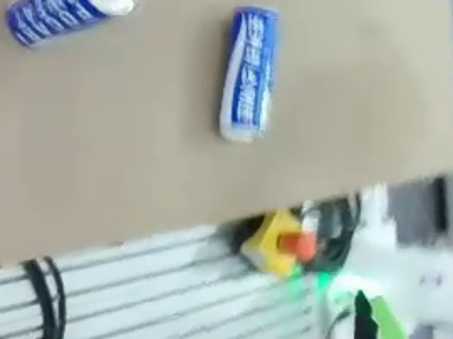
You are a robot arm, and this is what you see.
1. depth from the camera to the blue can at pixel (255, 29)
Roughly 615mm.
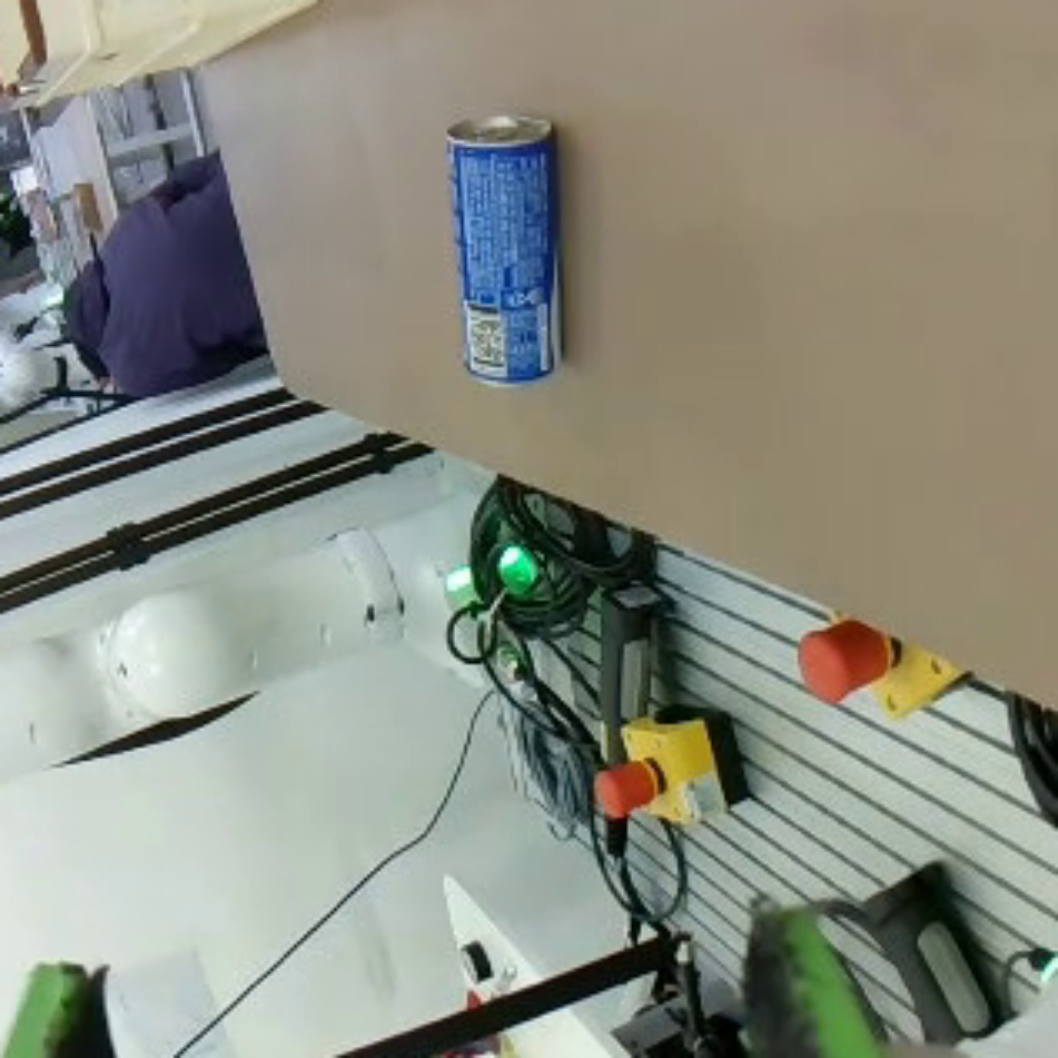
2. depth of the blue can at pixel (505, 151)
Roughly 546mm.
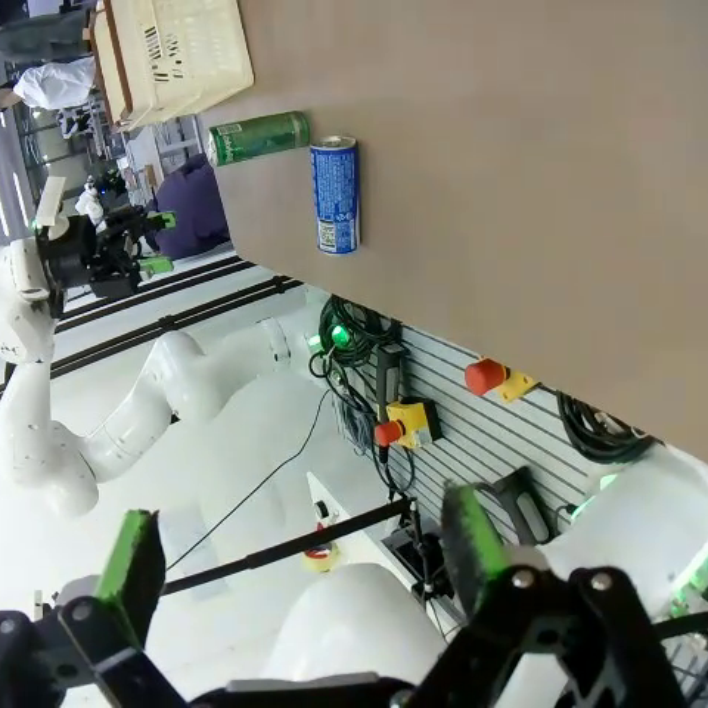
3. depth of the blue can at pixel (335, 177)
Roughly 564mm.
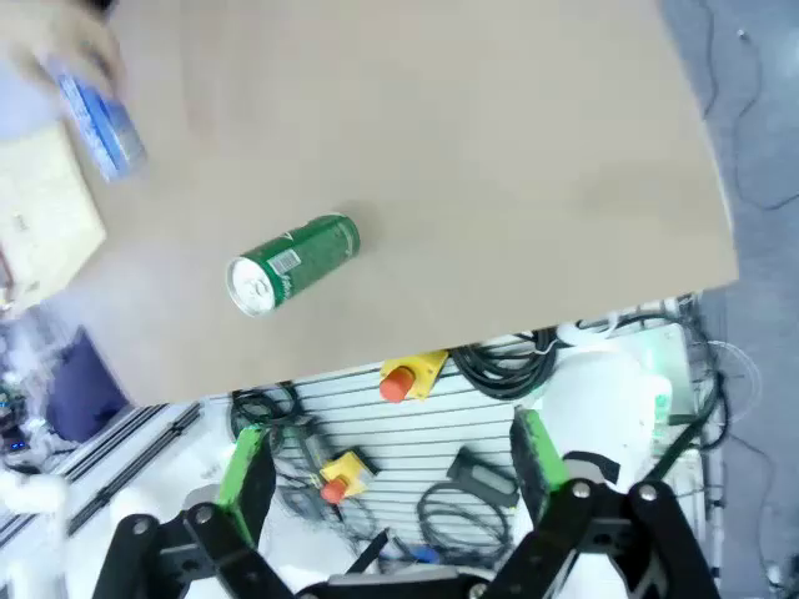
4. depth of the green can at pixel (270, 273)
Roughly 333mm.
